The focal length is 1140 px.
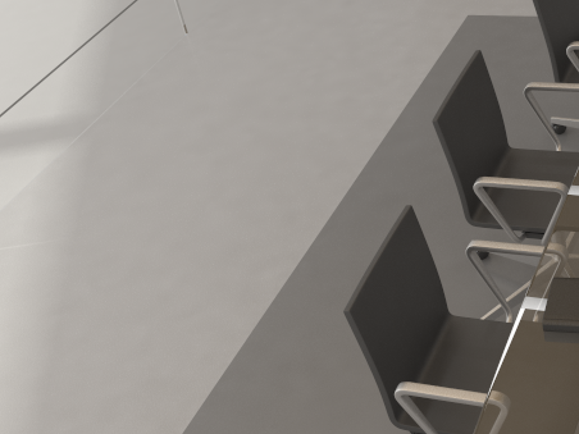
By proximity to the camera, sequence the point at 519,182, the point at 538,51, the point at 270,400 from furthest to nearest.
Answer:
the point at 538,51 → the point at 270,400 → the point at 519,182

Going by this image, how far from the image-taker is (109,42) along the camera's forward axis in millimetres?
5550

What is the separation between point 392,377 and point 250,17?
11.7ft

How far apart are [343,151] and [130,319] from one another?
1.17m

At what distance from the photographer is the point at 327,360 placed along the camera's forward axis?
3785 mm

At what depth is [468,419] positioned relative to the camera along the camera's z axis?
9.36 ft

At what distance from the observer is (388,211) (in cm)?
437

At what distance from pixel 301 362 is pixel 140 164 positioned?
1632 mm

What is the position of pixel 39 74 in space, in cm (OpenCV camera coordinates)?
(-111, -64, 515)

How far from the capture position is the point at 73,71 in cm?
535

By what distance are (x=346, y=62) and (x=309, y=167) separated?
885 millimetres

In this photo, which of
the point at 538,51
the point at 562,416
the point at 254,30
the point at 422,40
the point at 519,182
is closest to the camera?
the point at 562,416

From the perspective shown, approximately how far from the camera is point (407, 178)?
4516mm

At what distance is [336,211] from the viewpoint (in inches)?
175

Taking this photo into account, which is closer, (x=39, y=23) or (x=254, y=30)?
(x=39, y=23)

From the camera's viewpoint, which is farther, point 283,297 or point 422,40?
point 422,40

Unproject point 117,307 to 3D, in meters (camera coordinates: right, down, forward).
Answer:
(-0.63, 0.33, 4.30)

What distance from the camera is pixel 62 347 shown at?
4.18 m

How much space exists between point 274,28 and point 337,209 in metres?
1.76

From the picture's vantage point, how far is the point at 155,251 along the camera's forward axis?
4.53m

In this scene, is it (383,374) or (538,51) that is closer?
(383,374)

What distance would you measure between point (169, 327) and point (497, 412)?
190 centimetres

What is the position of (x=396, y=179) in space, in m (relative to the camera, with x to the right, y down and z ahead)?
(0.43, -0.15, 4.53)
